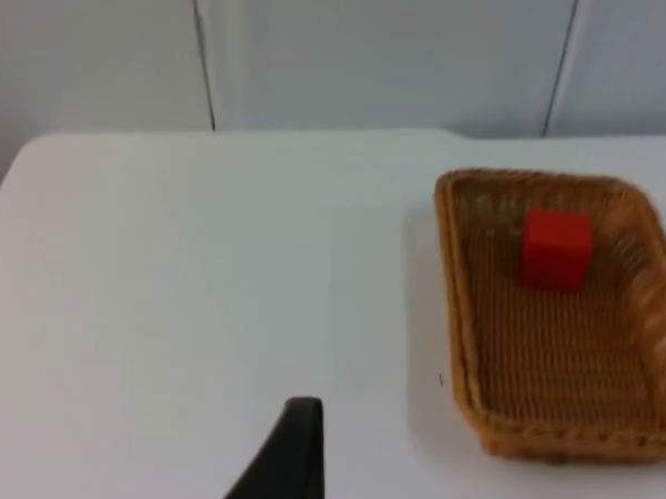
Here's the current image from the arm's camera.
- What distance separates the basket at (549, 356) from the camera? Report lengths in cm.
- The basket at (549, 356) sits about 53.6 centimetres away.
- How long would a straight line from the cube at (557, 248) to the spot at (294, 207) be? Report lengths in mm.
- Somewhere around 271 millimetres.
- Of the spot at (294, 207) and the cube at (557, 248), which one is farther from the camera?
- I'd go with the spot at (294, 207).
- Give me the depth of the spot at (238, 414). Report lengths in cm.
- I'd estimate 50.9 centimetres.
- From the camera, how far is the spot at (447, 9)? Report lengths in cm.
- 73.1 centimetres or so.
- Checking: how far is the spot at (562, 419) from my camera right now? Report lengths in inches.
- 19.4 inches, roughly.
